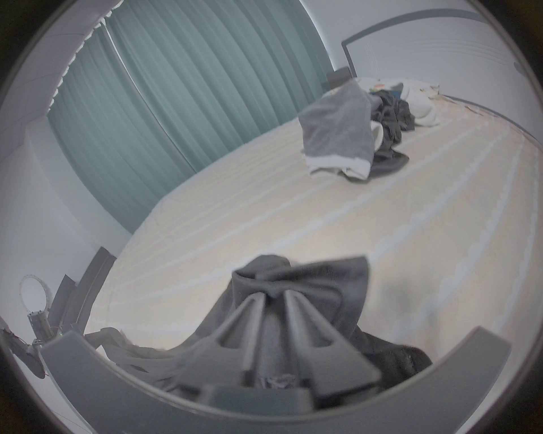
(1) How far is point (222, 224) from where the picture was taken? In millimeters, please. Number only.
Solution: 315
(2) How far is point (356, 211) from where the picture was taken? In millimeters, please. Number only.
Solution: 183
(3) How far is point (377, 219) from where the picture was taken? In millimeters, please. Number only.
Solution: 158
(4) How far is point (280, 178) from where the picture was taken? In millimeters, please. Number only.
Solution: 346
